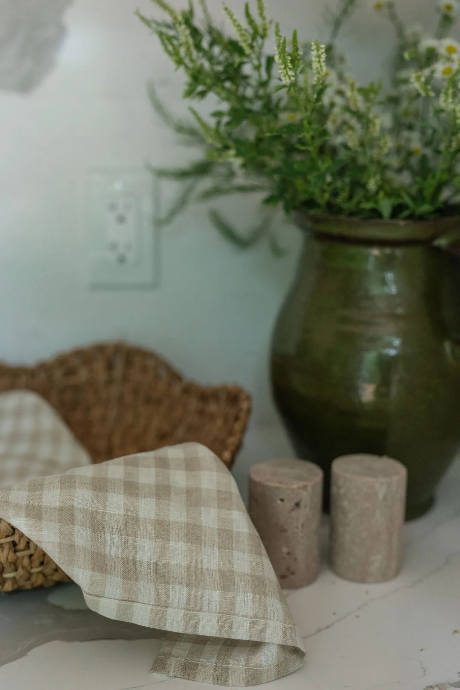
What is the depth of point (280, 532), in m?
0.617
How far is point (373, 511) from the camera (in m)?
0.626
